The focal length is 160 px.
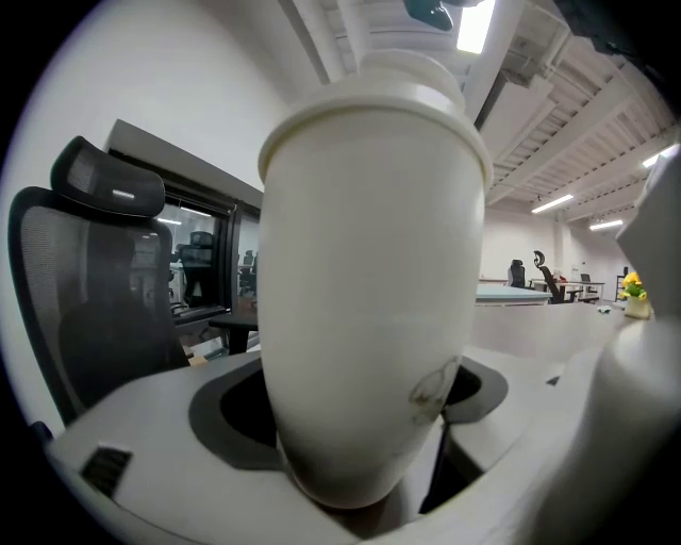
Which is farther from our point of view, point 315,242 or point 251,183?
point 251,183

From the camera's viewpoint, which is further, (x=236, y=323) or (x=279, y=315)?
(x=236, y=323)

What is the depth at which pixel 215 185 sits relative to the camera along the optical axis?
2.500 ft

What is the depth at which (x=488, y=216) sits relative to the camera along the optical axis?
11.246 feet

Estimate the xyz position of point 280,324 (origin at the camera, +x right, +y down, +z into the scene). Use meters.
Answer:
(-0.024, 0.019, 0.048)

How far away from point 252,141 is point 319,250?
1325 millimetres

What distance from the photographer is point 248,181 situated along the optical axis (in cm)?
84.9

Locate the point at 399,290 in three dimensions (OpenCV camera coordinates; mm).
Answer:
(12, 7, 41)

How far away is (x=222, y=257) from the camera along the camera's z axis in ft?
3.237

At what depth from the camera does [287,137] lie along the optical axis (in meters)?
0.050

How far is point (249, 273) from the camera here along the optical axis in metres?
1.253

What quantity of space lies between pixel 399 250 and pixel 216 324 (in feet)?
1.845

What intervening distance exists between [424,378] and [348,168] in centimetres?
7.0

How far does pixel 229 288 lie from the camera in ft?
3.319

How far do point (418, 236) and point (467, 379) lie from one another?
0.073m

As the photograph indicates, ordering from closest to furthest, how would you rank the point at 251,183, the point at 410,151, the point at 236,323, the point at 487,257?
the point at 410,151 → the point at 236,323 → the point at 251,183 → the point at 487,257

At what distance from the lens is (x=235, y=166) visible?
736 mm
